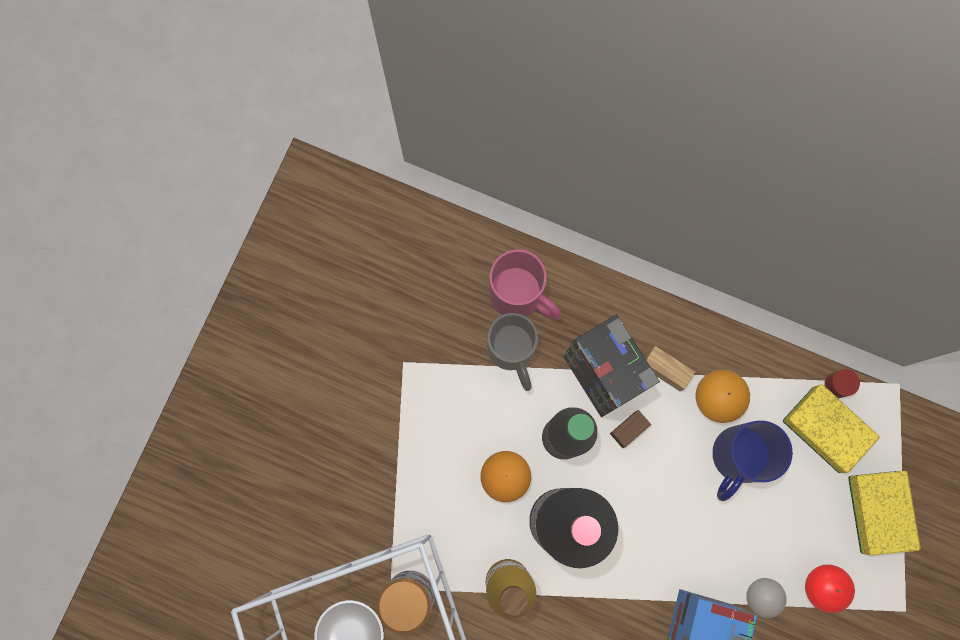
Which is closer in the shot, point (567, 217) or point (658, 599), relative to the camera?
point (658, 599)

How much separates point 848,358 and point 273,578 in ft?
4.712

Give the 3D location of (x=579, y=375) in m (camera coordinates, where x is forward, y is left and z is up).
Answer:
(1.328, -0.133, -0.074)

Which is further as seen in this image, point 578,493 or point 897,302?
point 897,302

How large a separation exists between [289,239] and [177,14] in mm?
1212

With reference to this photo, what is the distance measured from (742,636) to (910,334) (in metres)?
1.019

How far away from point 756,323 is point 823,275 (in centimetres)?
37.3

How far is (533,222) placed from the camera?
2262 millimetres

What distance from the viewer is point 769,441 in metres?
1.326

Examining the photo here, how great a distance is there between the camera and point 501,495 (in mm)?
1288

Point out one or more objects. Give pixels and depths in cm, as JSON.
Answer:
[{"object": "box", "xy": [609, 366], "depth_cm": 120.9}, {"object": "mug", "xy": [520, 285], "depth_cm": 138.5}]

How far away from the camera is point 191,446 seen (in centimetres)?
135.1

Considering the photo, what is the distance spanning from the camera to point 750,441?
134.9 centimetres

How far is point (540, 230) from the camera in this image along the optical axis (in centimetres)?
225.9

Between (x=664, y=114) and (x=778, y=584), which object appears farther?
(x=664, y=114)

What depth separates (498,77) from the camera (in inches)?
63.35

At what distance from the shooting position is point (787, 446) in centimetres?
125.8

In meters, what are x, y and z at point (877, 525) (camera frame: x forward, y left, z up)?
(1.299, -0.521, -0.270)
